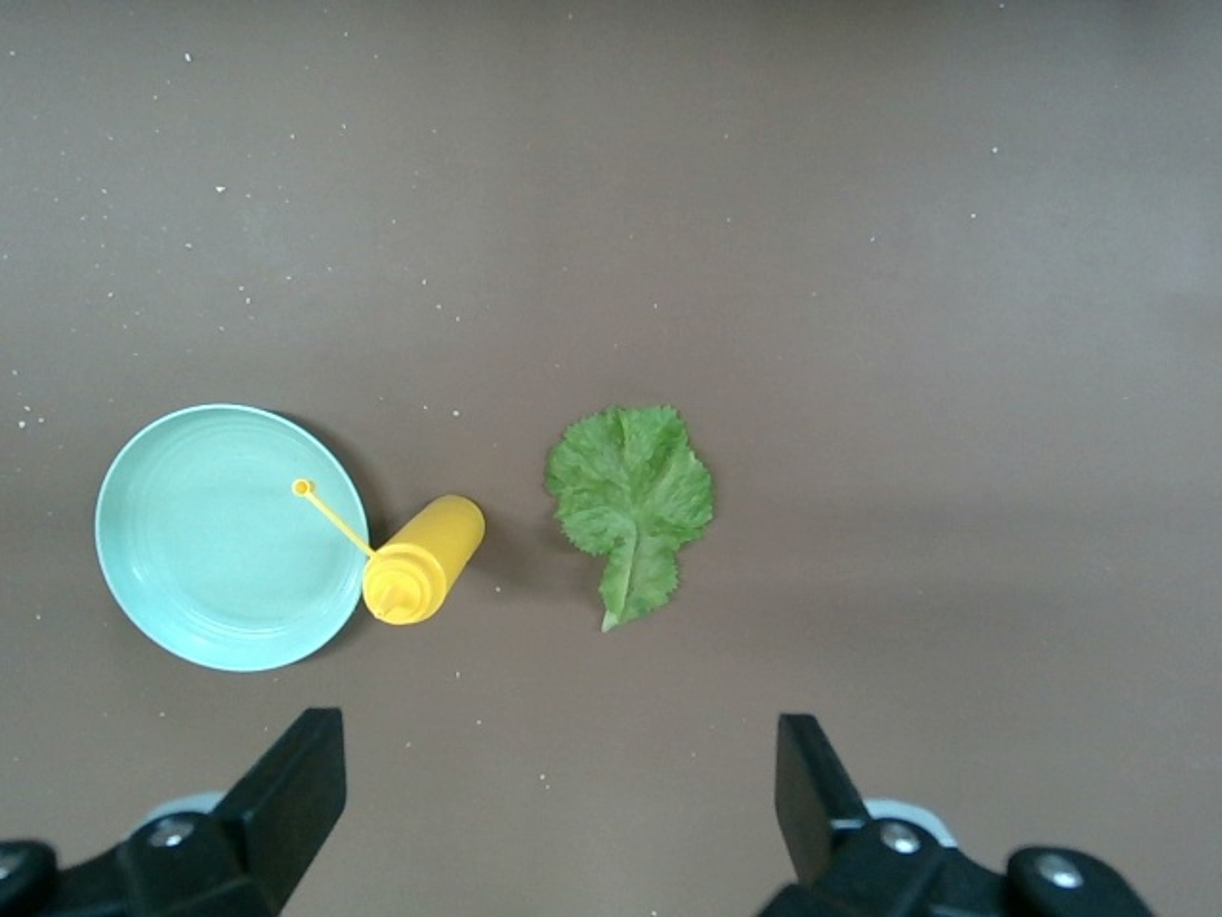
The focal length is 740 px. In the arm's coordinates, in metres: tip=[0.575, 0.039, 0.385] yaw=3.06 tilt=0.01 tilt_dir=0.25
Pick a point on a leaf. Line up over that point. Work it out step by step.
Leaf: at (631, 486)
Where the gripper would land: (602, 481)
Error right in the image: about 0.021 m
Error up in the image: about -0.003 m
Image right, in the arm's axes = (cos(yaw), sin(yaw)) = (cos(3.06), sin(3.06)) = (-0.997, 0.082)
Image up, in the arm's axes = (-sin(yaw), cos(yaw)) = (-0.082, -0.997)
Move = error right * image right + error up * image up = 0.021 * (-0.997, 0.082) + (-0.003) * (-0.082, -0.997) = (-0.021, 0.005) m
New position = tip + move = (0.575, 0.039) + (-0.021, 0.005) = (0.554, 0.044) m
Length of the move = sqrt((-0.021)^2 + 0.005^2) = 0.022 m
Already lined up (within 0.02 m)? 0.022 >= 0.02, so no
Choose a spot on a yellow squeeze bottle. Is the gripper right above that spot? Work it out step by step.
Yellow squeeze bottle: at (413, 572)
Where the gripper would land: (602, 481)
Error right in the image: about -0.100 m
Error up in the image: about -0.027 m
Image right, in the arm's axes = (cos(yaw), sin(yaw)) = (cos(3.06), sin(3.06)) = (-0.997, 0.082)
Image up, in the arm's axes = (-sin(yaw), cos(yaw)) = (-0.082, -0.997)
Move = error right * image right + error up * image up = -0.100 * (-0.997, 0.082) + (-0.027) * (-0.082, -0.997) = (0.102, 0.019) m
New position = tip + move = (0.575, 0.039) + (0.102, 0.019) = (0.677, 0.058) m
Length of the move = sqrt(0.102^2 + 0.019^2) = 0.104 m
Lined up (within 0.02 m)? 0.104 >= 0.02, so no
